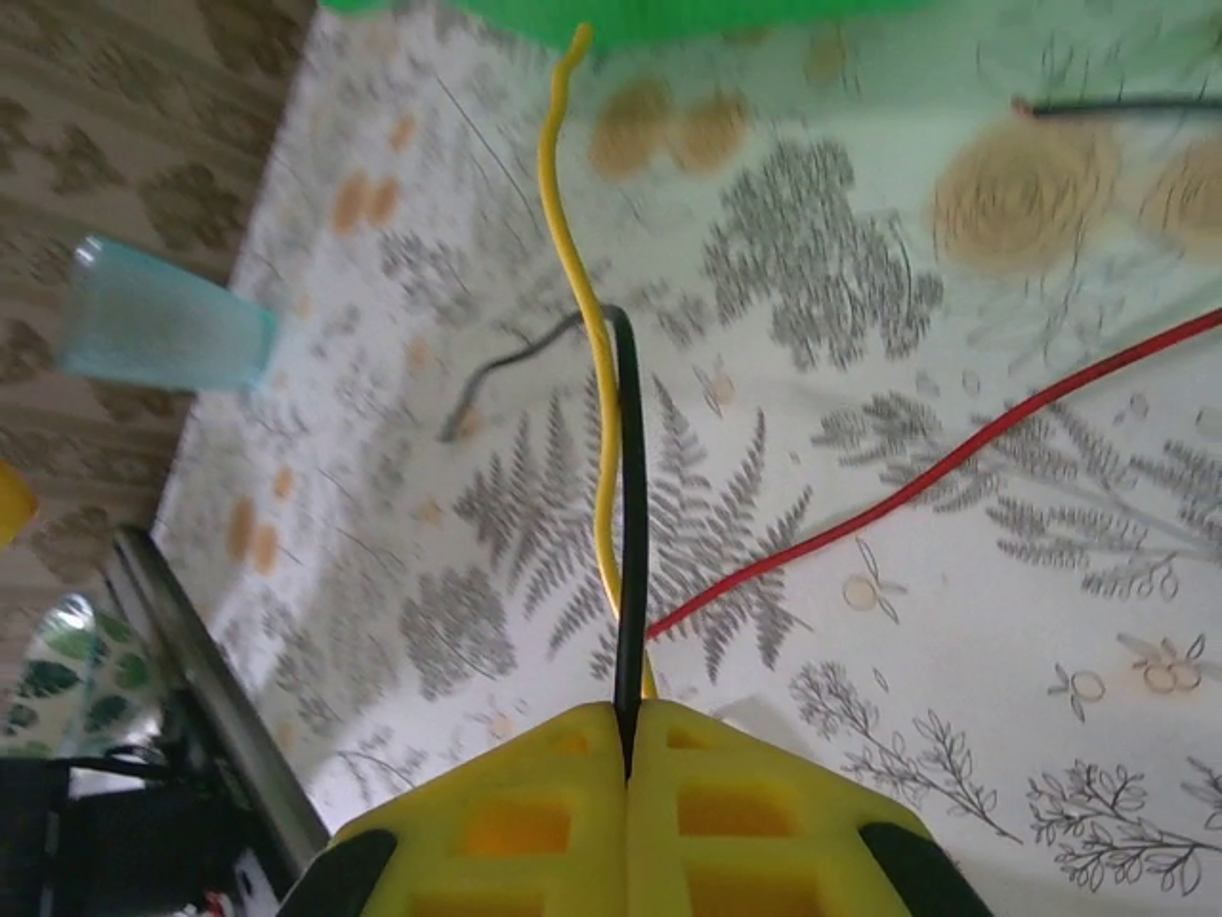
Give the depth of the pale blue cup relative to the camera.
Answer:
15.9 in
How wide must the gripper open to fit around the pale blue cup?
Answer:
2.7 in
